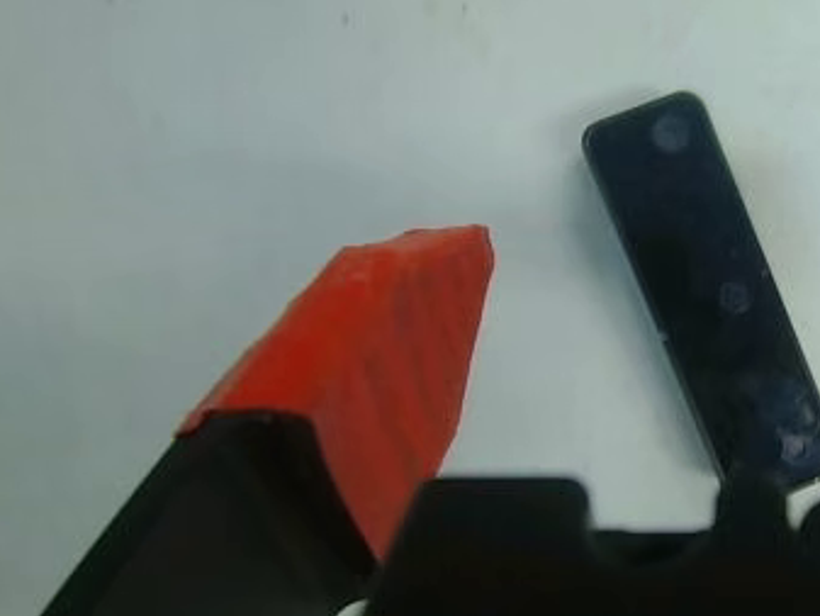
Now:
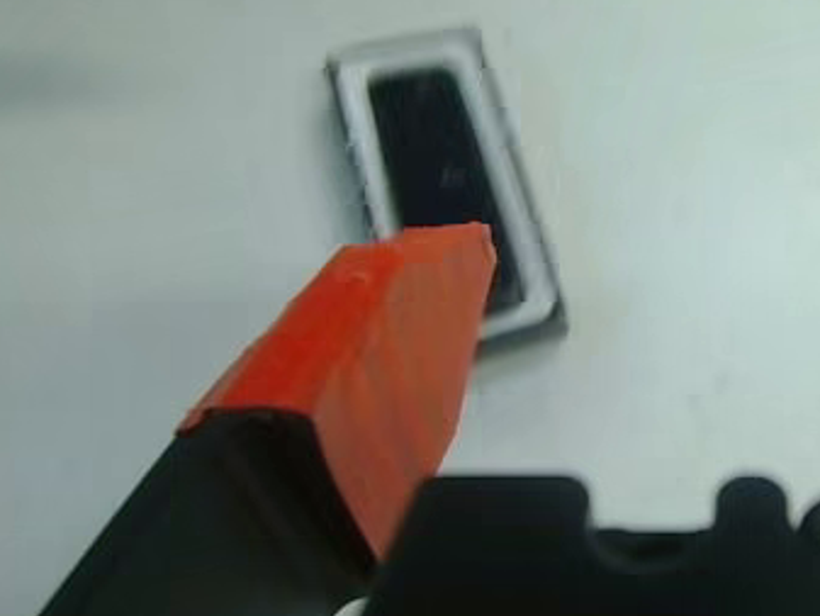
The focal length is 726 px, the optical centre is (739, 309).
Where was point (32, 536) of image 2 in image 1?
[17, 14]
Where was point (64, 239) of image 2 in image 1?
out of view
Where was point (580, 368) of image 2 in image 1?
out of view
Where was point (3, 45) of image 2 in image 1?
out of view
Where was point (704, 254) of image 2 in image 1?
out of view
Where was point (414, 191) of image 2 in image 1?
out of view
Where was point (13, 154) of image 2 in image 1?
out of view
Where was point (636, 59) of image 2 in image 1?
out of view
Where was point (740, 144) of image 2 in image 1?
out of view
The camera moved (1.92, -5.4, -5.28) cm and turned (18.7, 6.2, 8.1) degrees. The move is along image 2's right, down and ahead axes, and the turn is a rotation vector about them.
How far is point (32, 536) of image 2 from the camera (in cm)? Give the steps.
In image 1: (17, 14)
Lens distortion: too large to triangulate
Depth ≈ 19.6 cm
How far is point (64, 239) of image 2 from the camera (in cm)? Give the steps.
In image 1: out of view, so can't triangulate
Depth ≈ 21.9 cm
